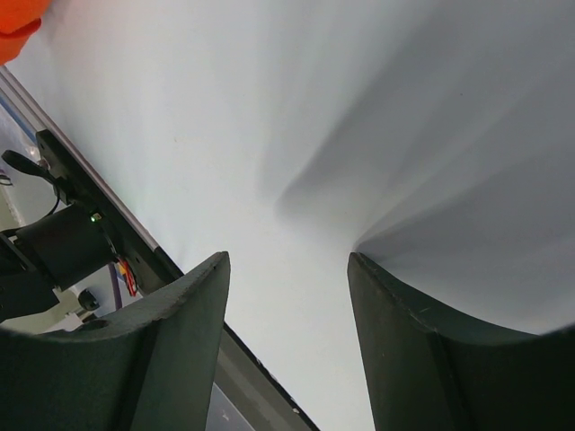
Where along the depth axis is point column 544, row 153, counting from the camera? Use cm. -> It's about 8.9 cm away.
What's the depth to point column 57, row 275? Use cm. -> Around 28.3 cm.
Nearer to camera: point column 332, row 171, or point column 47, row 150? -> It's point column 332, row 171.
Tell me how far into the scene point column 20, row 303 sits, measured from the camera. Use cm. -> Roughly 26.2 cm from the viewpoint.
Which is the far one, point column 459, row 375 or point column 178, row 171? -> Probably point column 178, row 171.
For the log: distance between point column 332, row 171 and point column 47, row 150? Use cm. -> About 30.3 cm.
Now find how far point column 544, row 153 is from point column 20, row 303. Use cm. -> approx 33.1 cm
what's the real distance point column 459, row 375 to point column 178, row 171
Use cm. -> Around 19.0 cm, point to point.
